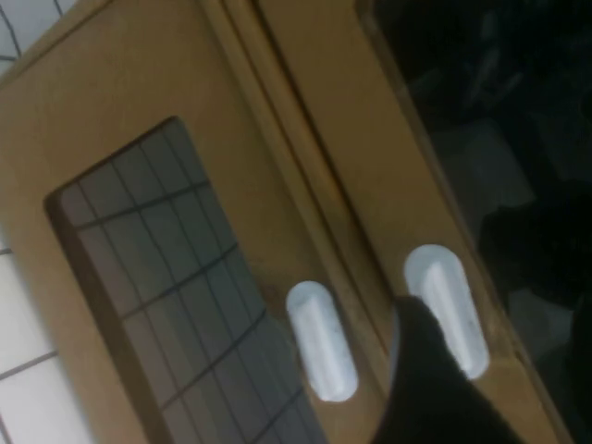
Query: Estimate depth: the point at (54, 414). Use cm. Number only.
Result: 22.3
Query: Tell me the distance from the camera to the point at (423, 370). Use cm. Number only.
Result: 8.2
Query: From where the camera stands, is the point at (27, 419) or the point at (21, 24) closer?
Result: point at (27, 419)
